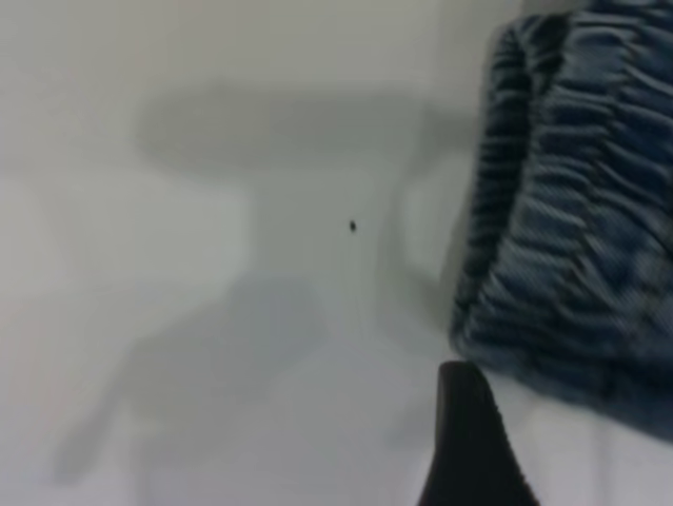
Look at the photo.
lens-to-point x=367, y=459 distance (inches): 11
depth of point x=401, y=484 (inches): 11
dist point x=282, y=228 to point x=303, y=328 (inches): 2
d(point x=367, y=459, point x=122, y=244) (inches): 6
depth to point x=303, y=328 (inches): 12
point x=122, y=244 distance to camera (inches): 11
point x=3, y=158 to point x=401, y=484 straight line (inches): 9
